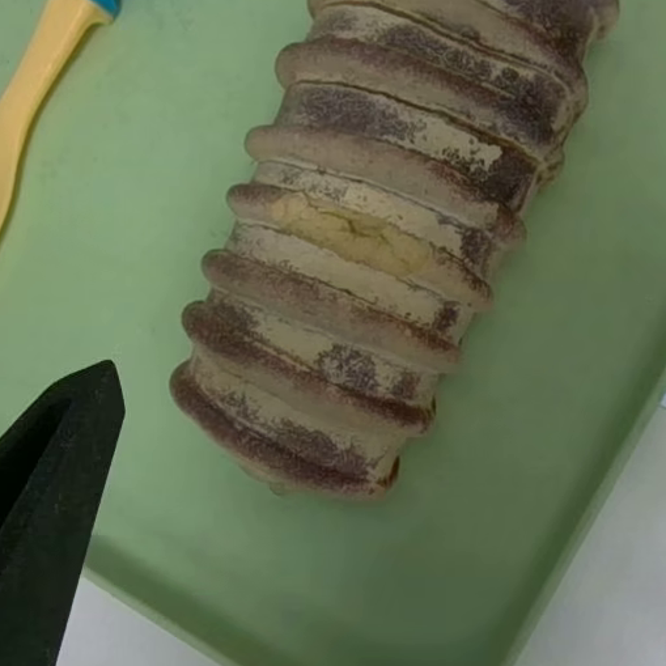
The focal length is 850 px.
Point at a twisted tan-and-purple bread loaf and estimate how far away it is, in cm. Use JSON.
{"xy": [406, 153], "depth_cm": 17.7}
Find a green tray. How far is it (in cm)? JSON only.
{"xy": [365, 605], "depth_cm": 22.0}
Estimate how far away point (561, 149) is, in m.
0.197
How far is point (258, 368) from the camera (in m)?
0.182
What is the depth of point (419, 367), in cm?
18.8
